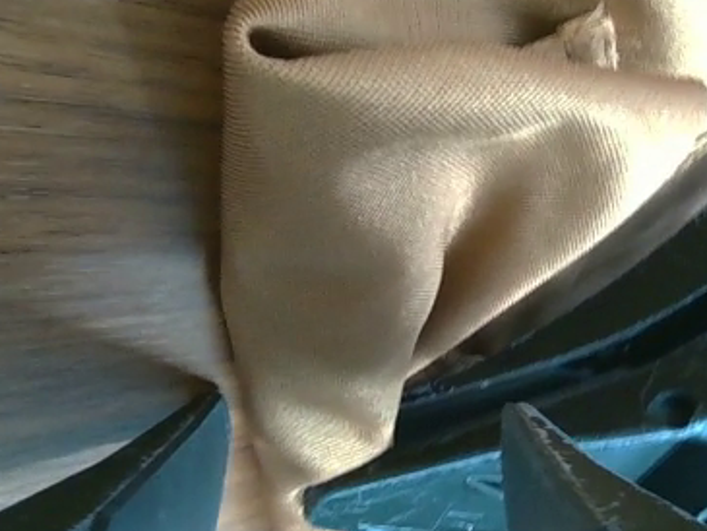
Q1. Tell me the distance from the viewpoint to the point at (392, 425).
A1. 15.3 centimeters

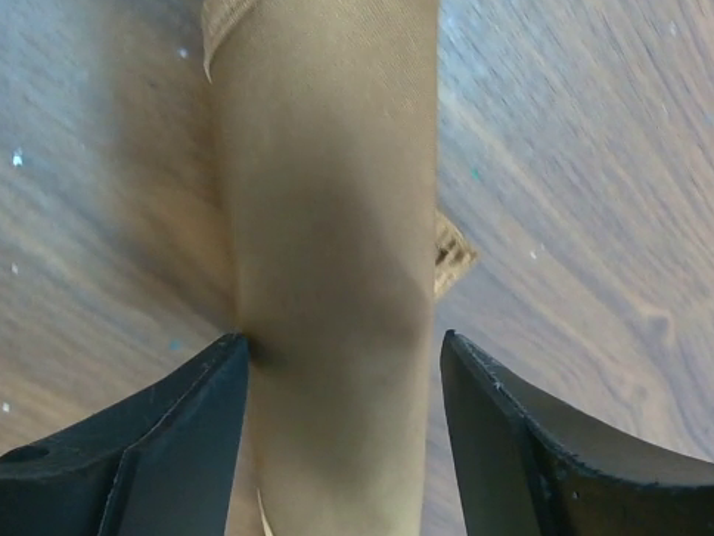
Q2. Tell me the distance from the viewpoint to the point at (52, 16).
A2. 12.3 centimeters

